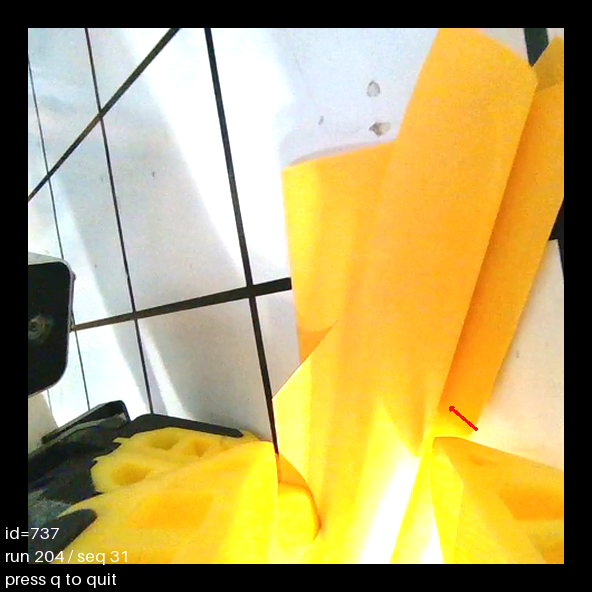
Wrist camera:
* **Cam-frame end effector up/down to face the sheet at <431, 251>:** up
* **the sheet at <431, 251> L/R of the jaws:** right
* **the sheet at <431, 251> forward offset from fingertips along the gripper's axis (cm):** 1.7
